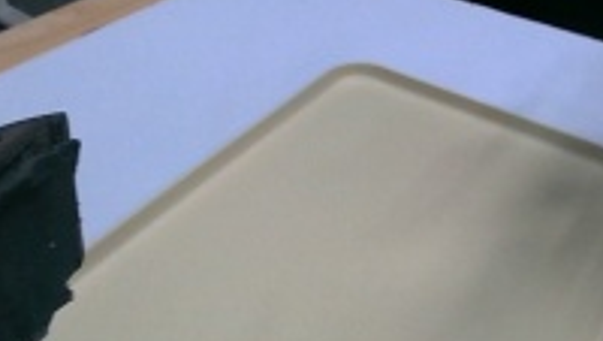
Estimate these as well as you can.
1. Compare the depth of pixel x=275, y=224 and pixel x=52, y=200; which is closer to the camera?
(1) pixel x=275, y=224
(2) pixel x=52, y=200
(2)
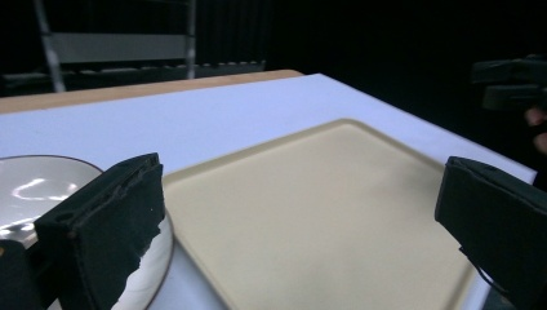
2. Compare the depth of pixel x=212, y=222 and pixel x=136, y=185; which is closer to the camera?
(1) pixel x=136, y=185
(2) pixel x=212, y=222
(1)
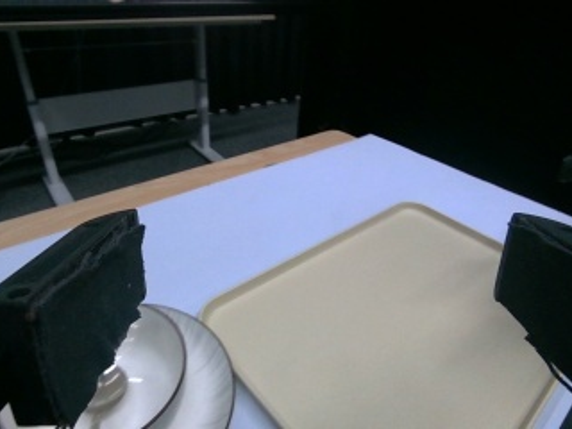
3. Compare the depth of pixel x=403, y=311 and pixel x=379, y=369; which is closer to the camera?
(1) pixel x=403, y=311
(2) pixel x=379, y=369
(2)
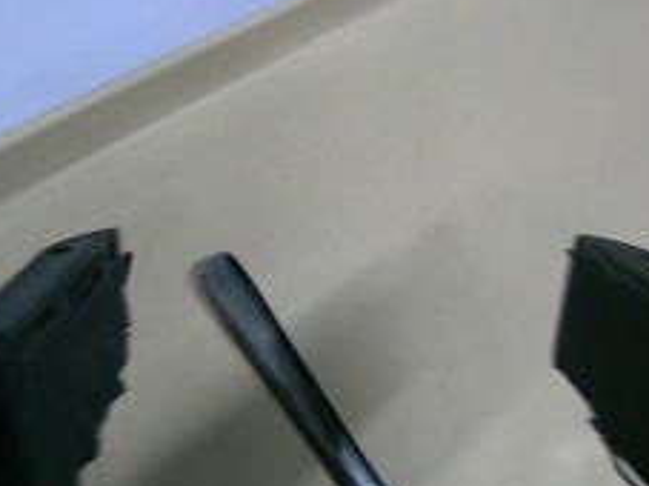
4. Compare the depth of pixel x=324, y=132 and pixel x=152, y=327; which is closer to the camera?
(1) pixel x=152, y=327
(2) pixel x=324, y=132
(1)
